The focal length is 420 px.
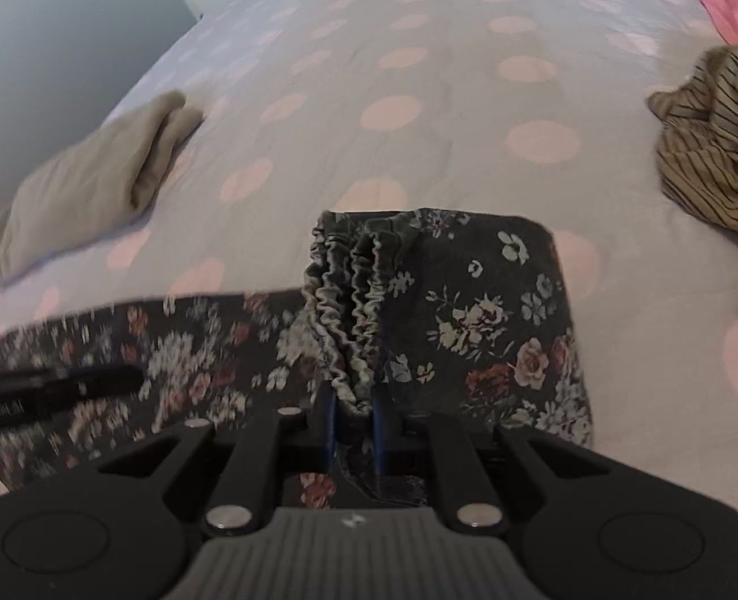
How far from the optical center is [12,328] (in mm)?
508

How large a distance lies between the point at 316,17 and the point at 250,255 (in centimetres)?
65.7

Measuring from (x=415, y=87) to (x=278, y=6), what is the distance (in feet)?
2.421

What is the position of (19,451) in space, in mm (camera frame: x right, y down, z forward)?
(-419, 185, 362)

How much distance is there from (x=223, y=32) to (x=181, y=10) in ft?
5.678

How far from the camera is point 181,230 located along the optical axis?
0.477m

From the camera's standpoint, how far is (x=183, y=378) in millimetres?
340

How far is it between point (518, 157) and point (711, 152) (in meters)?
0.189

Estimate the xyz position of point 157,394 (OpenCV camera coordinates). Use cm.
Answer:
(-18.7, 8.4, 34.1)

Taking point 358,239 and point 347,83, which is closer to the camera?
point 358,239

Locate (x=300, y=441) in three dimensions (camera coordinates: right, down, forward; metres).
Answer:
(-0.015, 0.031, 0.090)

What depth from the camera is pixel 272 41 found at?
0.759m

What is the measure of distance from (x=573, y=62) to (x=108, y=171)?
0.651 meters

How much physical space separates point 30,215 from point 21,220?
0.059m

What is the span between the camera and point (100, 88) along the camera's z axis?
1654 millimetres

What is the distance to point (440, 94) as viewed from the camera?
464 mm

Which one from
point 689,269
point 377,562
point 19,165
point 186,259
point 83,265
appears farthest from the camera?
point 19,165

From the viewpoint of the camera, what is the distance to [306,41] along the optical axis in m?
0.693

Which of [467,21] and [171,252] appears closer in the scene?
[171,252]

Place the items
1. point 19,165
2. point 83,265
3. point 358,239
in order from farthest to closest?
1. point 19,165
2. point 83,265
3. point 358,239

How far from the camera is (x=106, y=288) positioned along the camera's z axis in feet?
1.554

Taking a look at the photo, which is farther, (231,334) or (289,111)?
(289,111)

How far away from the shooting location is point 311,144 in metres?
0.483
